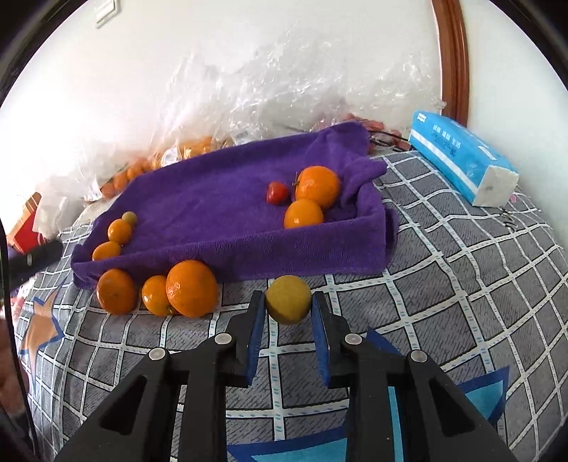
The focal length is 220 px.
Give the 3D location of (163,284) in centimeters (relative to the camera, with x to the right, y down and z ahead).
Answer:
(-9.2, 3.1, 14.0)

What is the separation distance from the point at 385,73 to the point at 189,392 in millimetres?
531

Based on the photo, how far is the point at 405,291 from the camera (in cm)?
12.8

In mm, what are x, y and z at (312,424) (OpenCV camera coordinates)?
(12, 94, 83)

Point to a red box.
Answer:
(25, 224)

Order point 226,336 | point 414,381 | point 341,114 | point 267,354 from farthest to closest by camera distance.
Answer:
point 341,114 > point 267,354 > point 226,336 > point 414,381

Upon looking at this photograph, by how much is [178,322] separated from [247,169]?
0.221 meters

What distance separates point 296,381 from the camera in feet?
0.340

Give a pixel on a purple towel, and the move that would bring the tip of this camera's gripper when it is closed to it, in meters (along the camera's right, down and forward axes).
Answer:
[220,199], offset (-0.082, -0.086, 0.117)

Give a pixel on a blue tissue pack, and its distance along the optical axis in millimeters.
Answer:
[458,156], 176 millimeters

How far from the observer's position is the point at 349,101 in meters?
0.337

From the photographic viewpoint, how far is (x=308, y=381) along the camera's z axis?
0.336 feet

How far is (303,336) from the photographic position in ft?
0.406

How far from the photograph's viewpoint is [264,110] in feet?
0.976

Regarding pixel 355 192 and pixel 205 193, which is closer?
pixel 355 192

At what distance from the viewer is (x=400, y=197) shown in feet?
0.681

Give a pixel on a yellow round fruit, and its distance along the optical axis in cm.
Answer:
(288, 295), 10.6 cm

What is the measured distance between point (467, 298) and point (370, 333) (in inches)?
2.73

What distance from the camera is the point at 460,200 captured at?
174 millimetres

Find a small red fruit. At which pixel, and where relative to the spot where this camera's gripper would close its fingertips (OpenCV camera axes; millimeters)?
(277, 193), offset (-12, -84, 79)

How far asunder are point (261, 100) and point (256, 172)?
0.427 ft

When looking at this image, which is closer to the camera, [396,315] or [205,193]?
[396,315]
